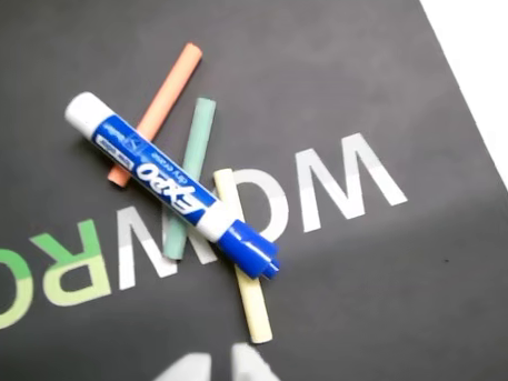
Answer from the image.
Query: If this image were mirrored left-to-right, would the blue marker at 88,114 then be to the left or right of the orange stick at 189,59?
[A] left [B] right
Result: B
Query: If the blue marker at 88,114 slides left in the image, does the sideways gap between it and the orange stick at 189,59 get smaller?
[A] yes [B] no
Result: B
